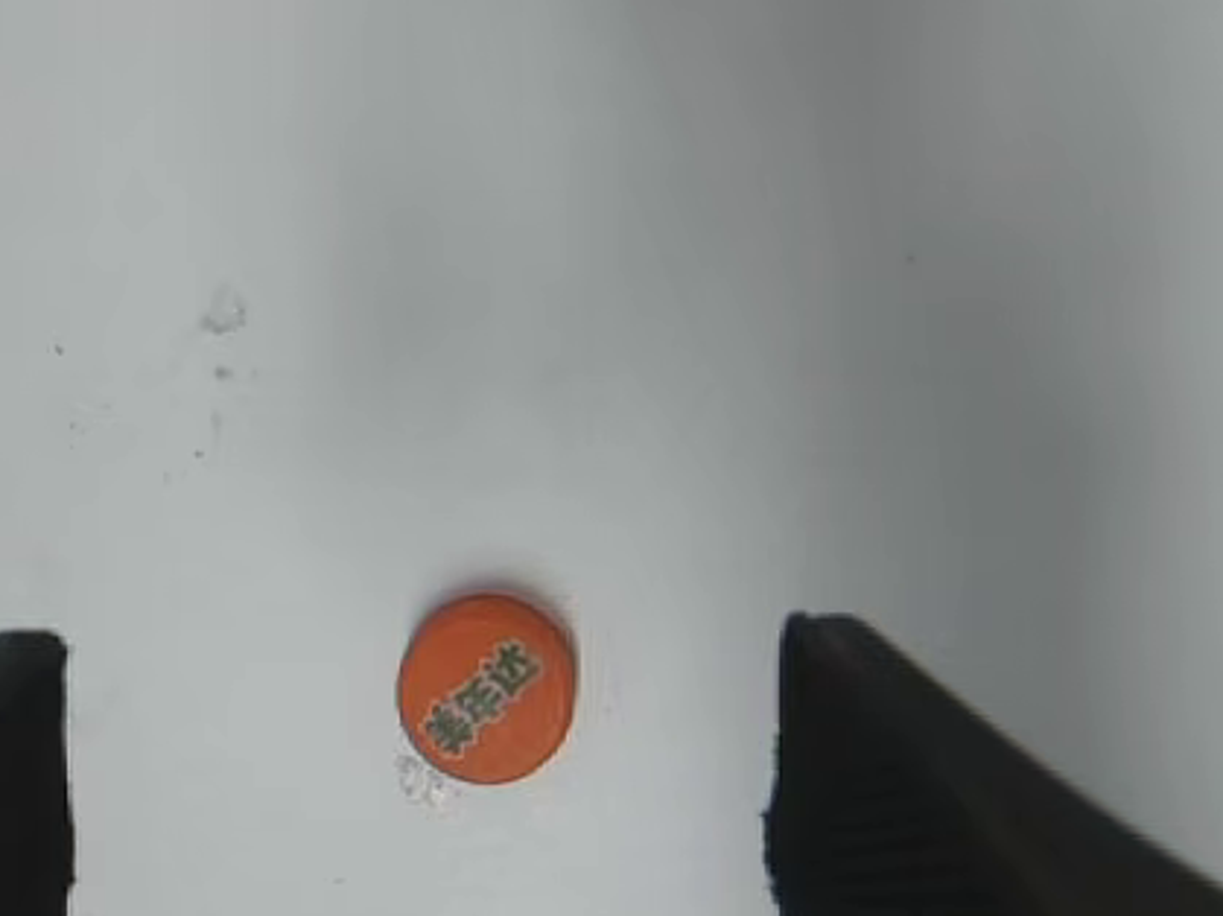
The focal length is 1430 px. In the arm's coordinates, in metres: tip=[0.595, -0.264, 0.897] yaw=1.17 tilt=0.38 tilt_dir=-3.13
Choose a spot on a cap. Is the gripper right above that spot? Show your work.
Cap: at (483, 687)
Going straight down, the gripper lands at: (520, 535)
Gap right in the picture ~ -0.005 m
Gap up in the picture ~ -0.023 m
Picture right, in the arm's axes = (cos(yaw), sin(yaw)) = (cos(1.17), sin(1.17)) = (0.390, 0.921)
Picture up, in the arm's axes = (-sin(yaw), cos(yaw)) = (-0.921, 0.390)
Move = gap right * picture right + gap up * picture up = -0.005 * (0.390, 0.921) + (-0.023) * (-0.921, 0.390) = (0.019, -0.014) m
Target = tip + move = (0.595, -0.264) + (0.019, -0.014) = (0.614, -0.278) m
Distance to move = sqrt(0.019**2 + (-0.014)**2) = 0.024 m
Lined up (within 0.02 m)? 0.024 >= 0.02, so no
